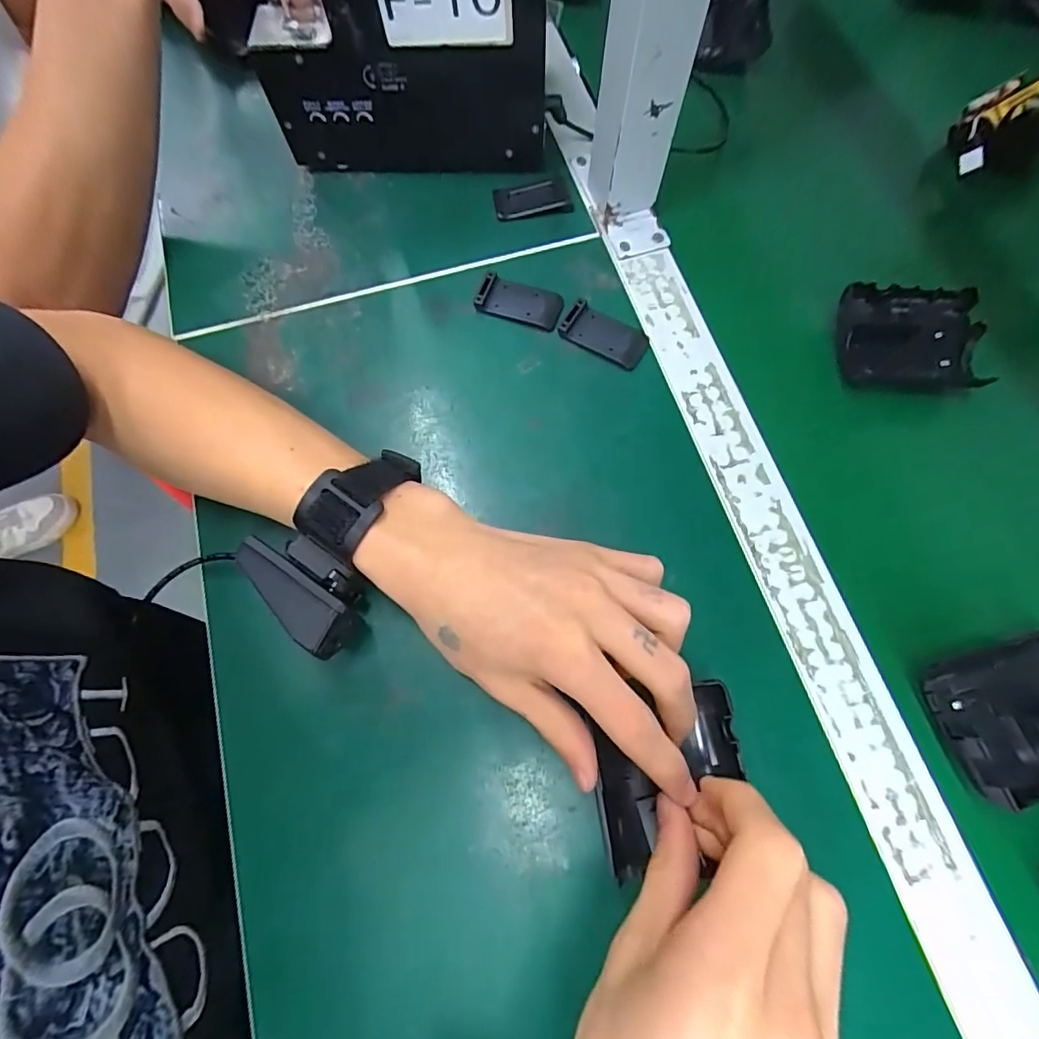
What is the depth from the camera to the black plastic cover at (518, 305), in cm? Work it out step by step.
Edges: (479, 289), (560, 316)
Physical span across the view ≈ 5.7 cm
Span in pixels = sqrt((560 - 479)^2 + (316 - 289)^2) = 85 px
Focal length ≈ 520 px
Distance from the camera = focal length * physical span / span in pixels = 520 * 5.7 / 85 = 34.9 cm
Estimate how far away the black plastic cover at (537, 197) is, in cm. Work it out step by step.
Edges: (494, 205), (569, 193)
Physical span across the view ≈ 5.5 cm
Span in pixels = sqrt((569 - 494)^2 + (205 - 193)^2) = 76 px
Distance from the camera = focal length * physical span / span in pixels = 520 * 5.5 / 76 = 37.6 cm
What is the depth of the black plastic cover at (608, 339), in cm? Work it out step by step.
Edges: (565, 315), (643, 357)
Physical span across the view ≈ 5.7 cm
Span in pixels = sqrt((643 - 565)^2 + (357 - 315)^2) = 89 px
Distance from the camera = focal length * physical span / span in pixels = 520 * 5.7 / 89 = 33.3 cm
